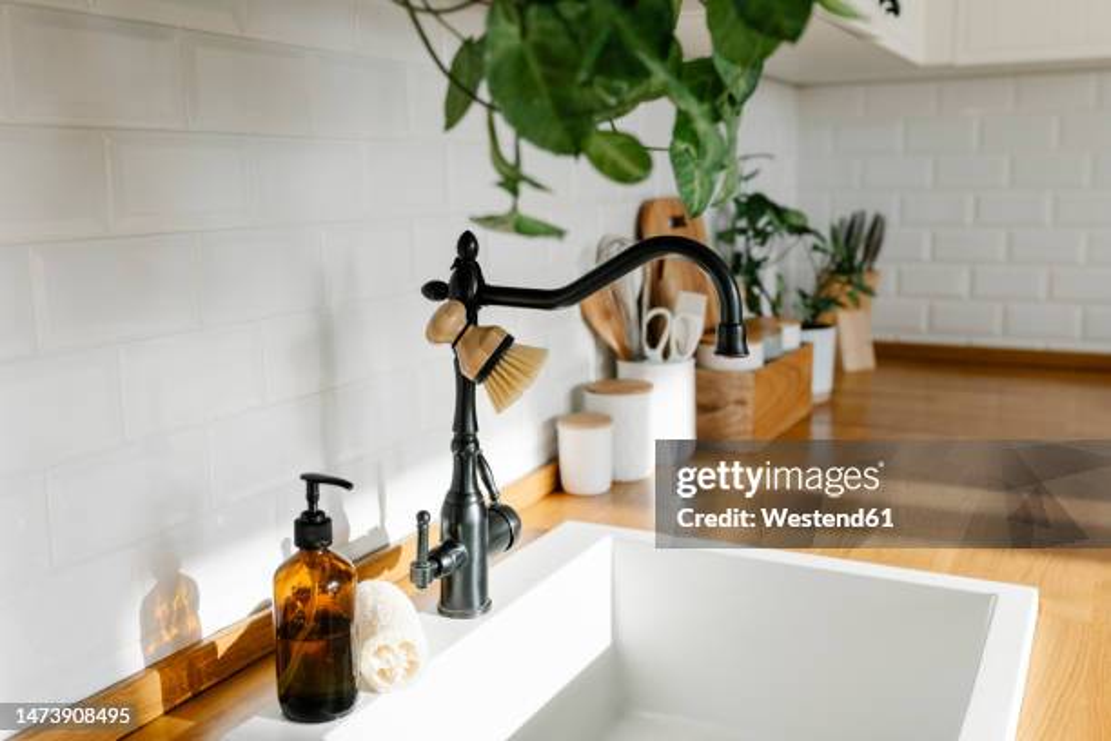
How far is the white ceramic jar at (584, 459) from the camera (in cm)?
144.6
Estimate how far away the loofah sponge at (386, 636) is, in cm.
84.5
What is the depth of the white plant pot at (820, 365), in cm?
209.8
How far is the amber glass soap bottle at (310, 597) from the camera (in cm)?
81.7
